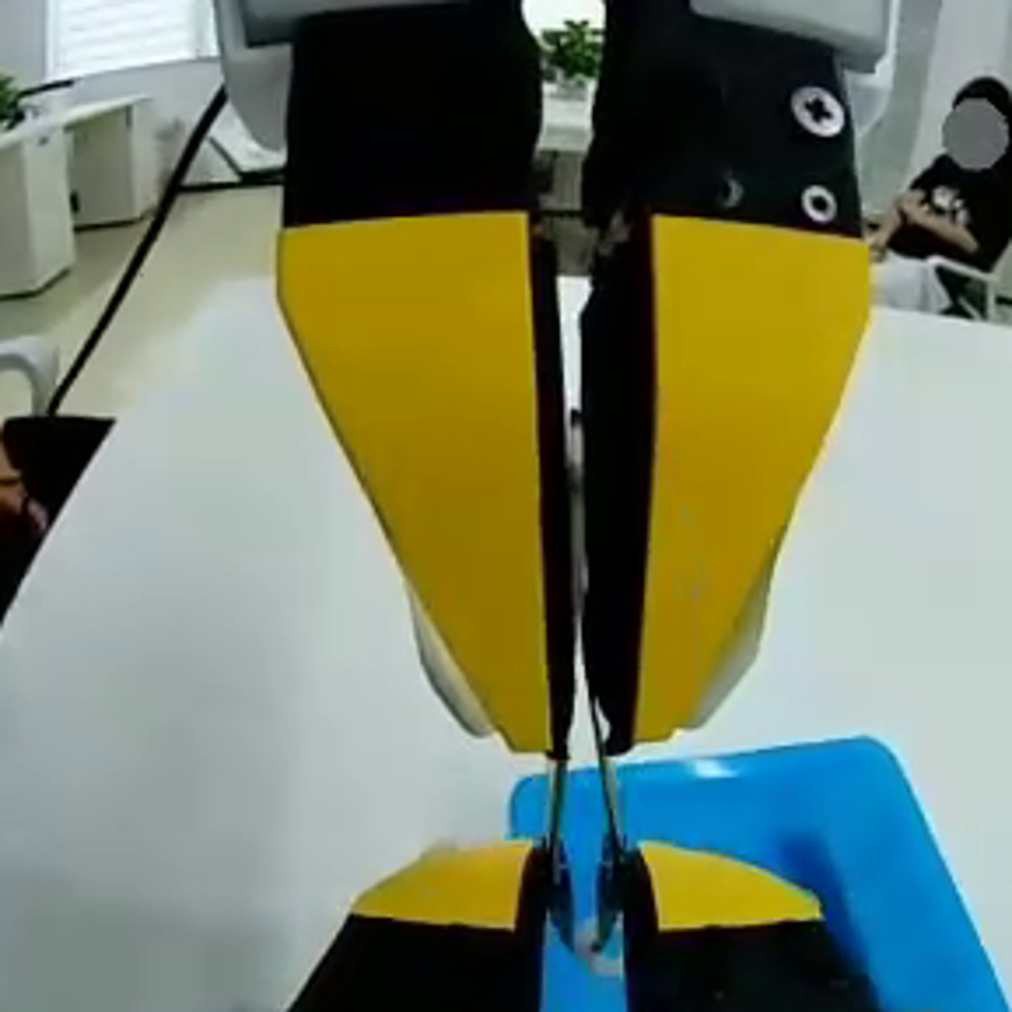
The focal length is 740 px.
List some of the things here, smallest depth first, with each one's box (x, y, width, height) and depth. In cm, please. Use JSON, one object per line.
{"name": "green potted plant", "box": [539, 21, 67, 70], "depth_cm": 260.2}
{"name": "white desk", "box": [49, 95, 112, 133], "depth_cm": 297.4}

